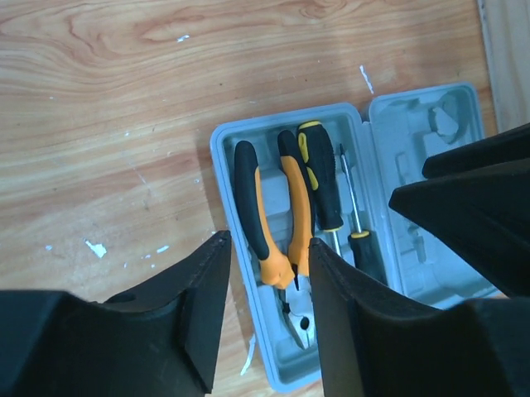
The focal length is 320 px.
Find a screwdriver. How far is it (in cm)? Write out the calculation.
Position in the image: (315, 145)
Opposite edges: (309, 121), (337, 231)
Apparent size = sqrt((337 - 309)**2 + (231 - 121)**2) = 114 px
Actual size ~ 8.5 cm
Depth = focal length * actual size / apparent size = 320 * 8.5 / 114 = 23.9 cm
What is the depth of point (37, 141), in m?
0.203
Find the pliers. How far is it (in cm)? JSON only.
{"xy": [284, 272], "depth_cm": 22.9}
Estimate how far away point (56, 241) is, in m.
0.208
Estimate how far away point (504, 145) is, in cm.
15.9
